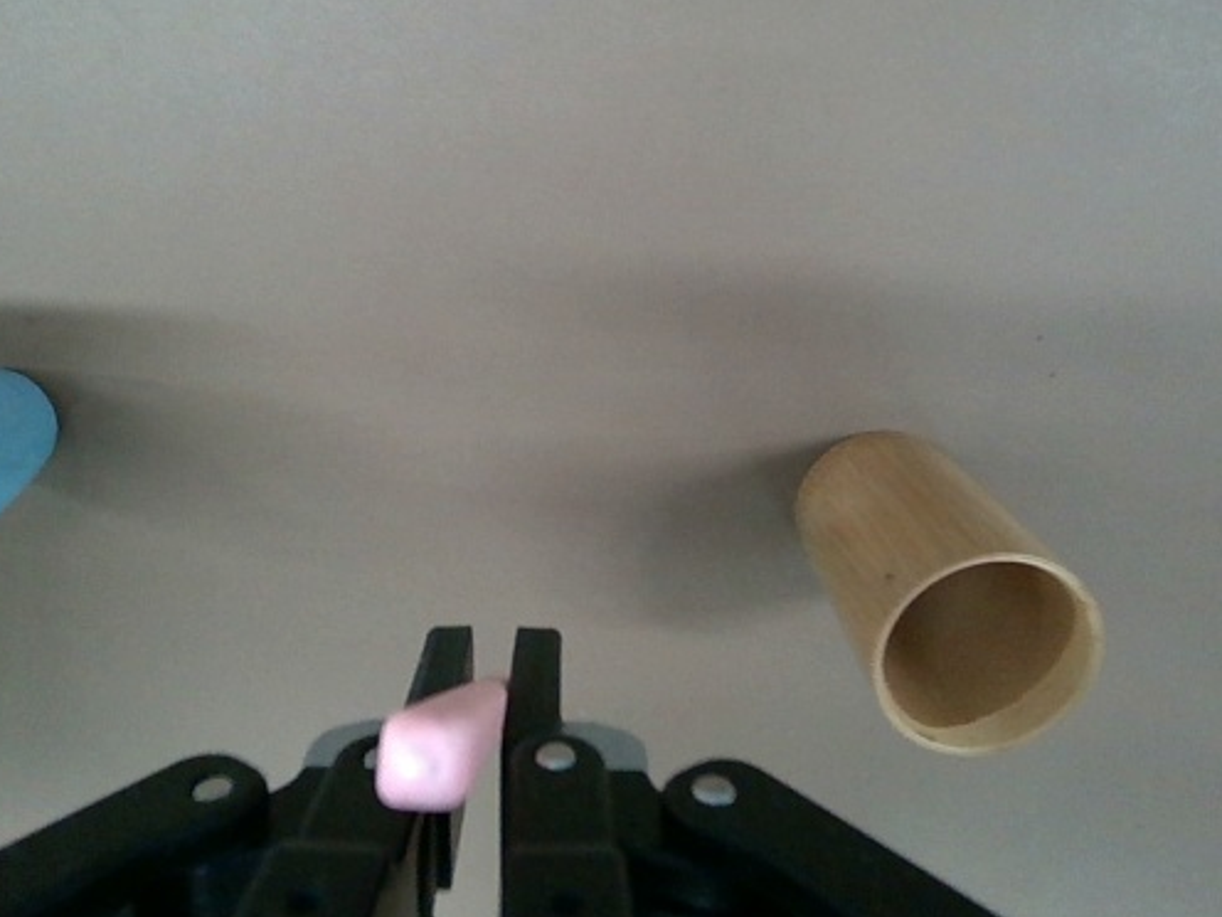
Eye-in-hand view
Query: Along whichever side is longest, how long is the tan cup (centimetres)?
Result: 13.9cm.
